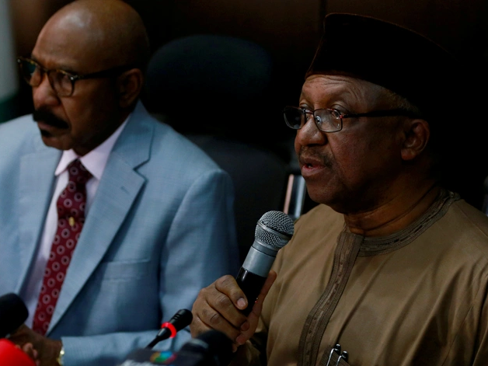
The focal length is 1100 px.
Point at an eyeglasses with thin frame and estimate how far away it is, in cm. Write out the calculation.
Location: (332, 117)
Edges: (284, 117), (416, 114)
Size in pixels = √((416 − 284)² + (117 − 114)²) = 132 px
Real size ≈ 19.5 cm
Depth = focal length × real size ÷ size in pixels = 1100 × 19.5 ÷ 132 = 162.5 cm
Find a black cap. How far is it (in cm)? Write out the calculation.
Location: (388, 60)
Edges: (323, 35), (457, 89)
Size in pixels = √((457 − 323)² + (89 − 35)²) = 144 px
Real size ≈ 21.0 cm
Depth = focal length × real size ÷ size in pixels = 1100 × 21.0 ÷ 144 = 160.4 cm
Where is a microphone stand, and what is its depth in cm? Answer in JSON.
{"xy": [160, 337], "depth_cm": 139.4}
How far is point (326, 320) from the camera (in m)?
1.646
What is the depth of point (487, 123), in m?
2.089
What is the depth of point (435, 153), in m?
1.640
